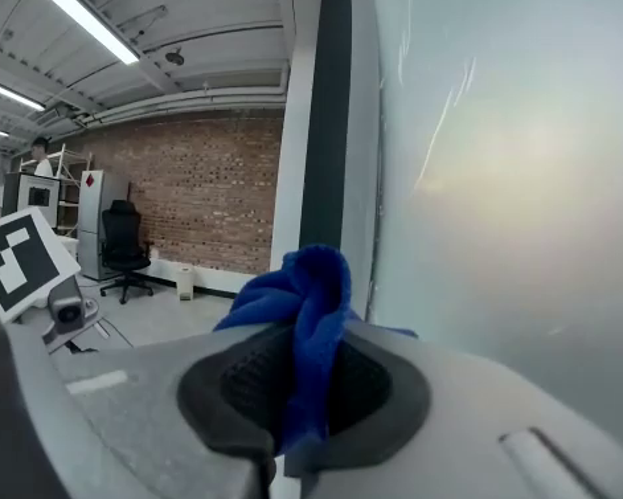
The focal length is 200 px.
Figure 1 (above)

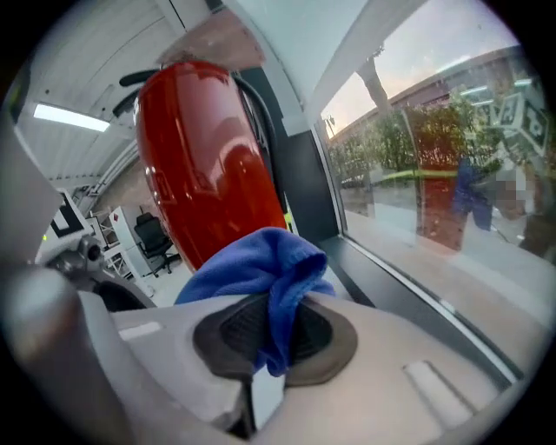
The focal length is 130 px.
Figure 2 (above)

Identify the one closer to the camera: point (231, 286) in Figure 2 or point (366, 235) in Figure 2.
point (231, 286) in Figure 2

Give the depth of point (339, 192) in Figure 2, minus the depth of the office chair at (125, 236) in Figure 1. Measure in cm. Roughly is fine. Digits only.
-151

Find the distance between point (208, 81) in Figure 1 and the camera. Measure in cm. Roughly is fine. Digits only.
188

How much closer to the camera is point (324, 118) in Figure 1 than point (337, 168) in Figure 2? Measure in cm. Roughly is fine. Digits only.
5

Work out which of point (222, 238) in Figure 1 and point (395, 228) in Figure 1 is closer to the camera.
point (395, 228) in Figure 1

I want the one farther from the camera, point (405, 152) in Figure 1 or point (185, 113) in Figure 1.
point (185, 113) in Figure 1

